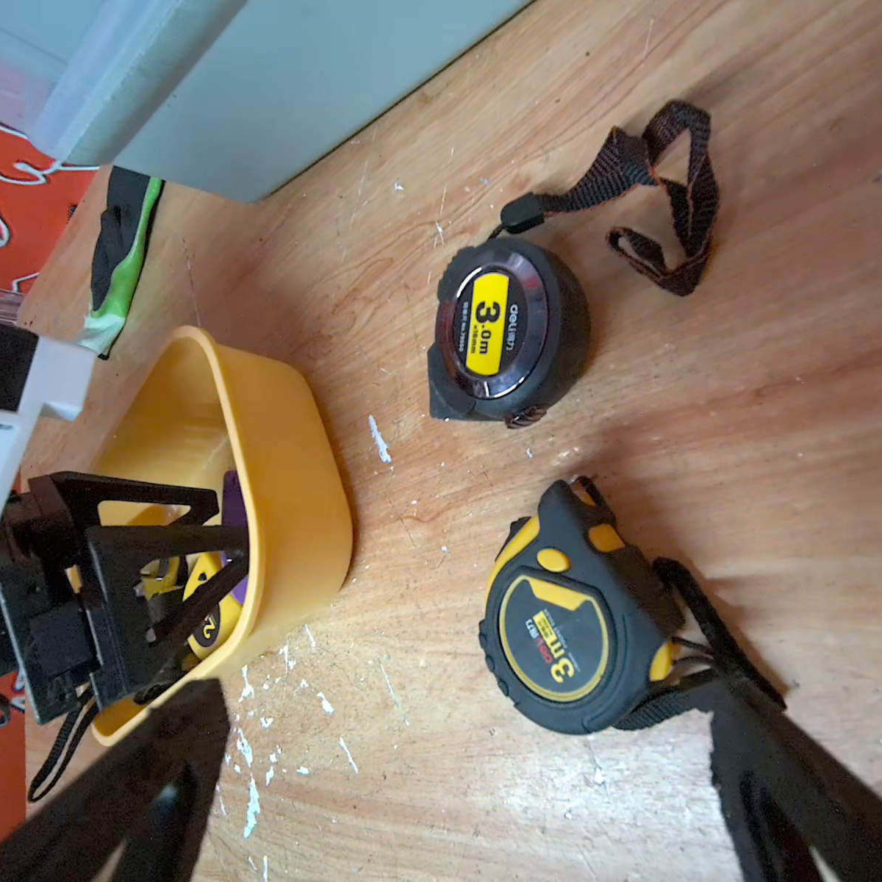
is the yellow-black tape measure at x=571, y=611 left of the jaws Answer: No.
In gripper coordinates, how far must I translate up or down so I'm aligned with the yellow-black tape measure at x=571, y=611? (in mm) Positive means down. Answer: 28
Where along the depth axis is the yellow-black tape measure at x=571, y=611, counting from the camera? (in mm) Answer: 154
